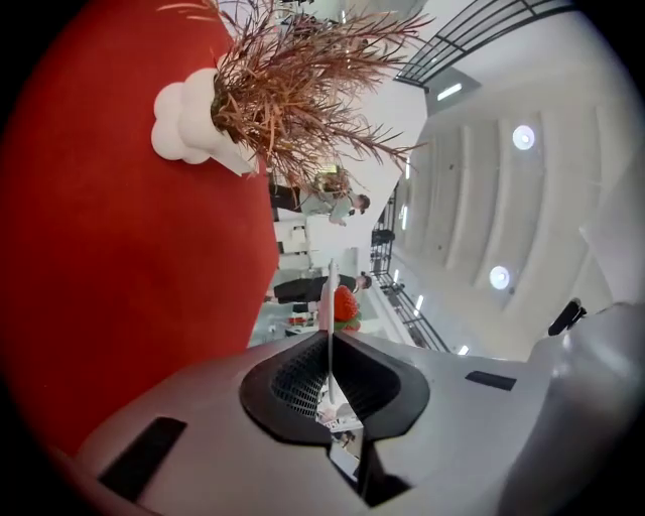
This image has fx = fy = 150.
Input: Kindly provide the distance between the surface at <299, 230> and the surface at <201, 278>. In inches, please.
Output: Around 101 inches.
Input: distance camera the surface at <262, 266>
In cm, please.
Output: That's 44 centimeters.
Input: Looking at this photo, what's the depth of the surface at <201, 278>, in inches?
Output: Roughly 7 inches.
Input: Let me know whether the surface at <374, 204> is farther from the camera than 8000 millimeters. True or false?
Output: False
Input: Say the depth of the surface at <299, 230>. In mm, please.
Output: It's 2682 millimeters away.
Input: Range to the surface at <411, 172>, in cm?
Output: 636 centimeters, roughly.
